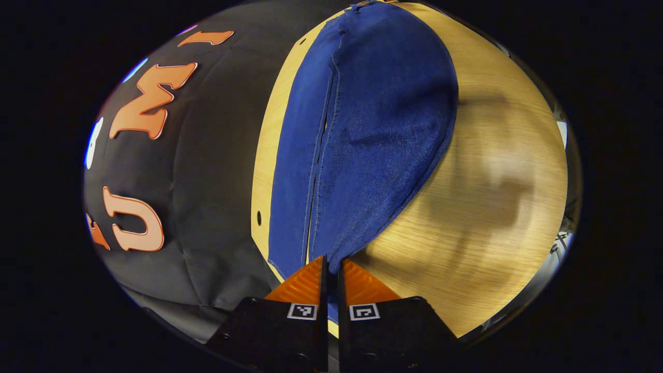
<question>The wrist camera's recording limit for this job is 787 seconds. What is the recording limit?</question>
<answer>The recording limit is 787 seconds.</answer>
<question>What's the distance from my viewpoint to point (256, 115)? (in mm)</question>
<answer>about 658 mm</answer>
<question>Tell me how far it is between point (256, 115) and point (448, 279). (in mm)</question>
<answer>about 872 mm</answer>
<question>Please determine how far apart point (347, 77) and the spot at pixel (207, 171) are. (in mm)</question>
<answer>about 674 mm</answer>
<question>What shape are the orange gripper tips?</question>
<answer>The orange gripper tips look triangular.</answer>
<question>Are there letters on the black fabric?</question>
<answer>Yes, there are.</answer>
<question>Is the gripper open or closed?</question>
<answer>It's nearly closed.</answer>
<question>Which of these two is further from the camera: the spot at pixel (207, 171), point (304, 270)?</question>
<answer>the spot at pixel (207, 171)</answer>
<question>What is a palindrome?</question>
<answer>A palindrome is a word or phrase that reads the same forwards and backwards.</answer>
